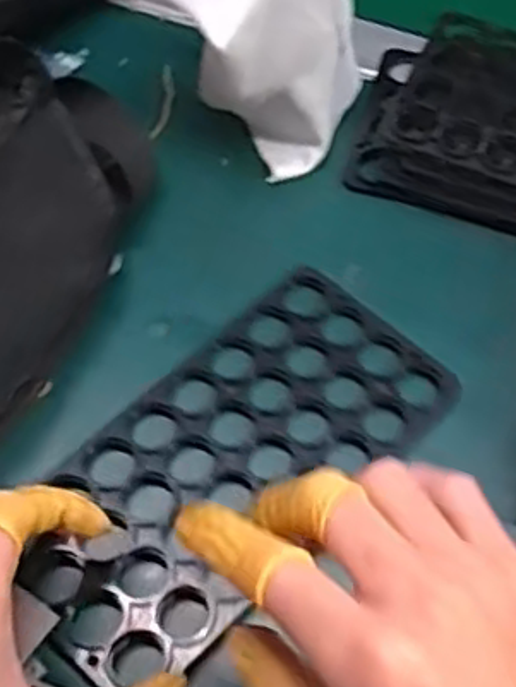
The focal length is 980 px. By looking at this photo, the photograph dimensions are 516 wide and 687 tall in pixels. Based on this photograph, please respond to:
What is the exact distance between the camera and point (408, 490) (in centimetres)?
28.4

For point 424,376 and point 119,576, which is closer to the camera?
point 119,576

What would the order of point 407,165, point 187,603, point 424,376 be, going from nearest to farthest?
point 187,603
point 424,376
point 407,165

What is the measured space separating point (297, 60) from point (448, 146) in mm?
84

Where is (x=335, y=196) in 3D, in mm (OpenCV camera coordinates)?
(40, -75, 504)

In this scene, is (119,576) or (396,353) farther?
(396,353)

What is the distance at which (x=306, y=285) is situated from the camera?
0.463m

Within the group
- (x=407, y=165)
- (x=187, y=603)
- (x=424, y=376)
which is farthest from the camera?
(x=407, y=165)

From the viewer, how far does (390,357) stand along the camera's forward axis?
1.457 feet

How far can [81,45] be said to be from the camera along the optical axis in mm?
555

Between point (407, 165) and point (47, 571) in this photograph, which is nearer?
point (47, 571)

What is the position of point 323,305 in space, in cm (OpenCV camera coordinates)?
(3.1, -1.7, 45.8)

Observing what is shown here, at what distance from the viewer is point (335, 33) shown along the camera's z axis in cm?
46.9

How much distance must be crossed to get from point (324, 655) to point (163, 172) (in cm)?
29.9

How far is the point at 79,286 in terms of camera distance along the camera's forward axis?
45.8 centimetres

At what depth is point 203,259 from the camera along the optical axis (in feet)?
1.569

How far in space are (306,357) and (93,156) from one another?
13.9cm

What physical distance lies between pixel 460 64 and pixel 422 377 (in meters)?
0.181

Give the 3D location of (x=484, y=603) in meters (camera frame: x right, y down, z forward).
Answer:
(0.061, 0.071, 0.258)

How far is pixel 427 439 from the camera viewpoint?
42.3 cm

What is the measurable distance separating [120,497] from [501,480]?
0.162 m

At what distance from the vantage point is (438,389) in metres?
0.434

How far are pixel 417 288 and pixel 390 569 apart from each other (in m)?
0.228
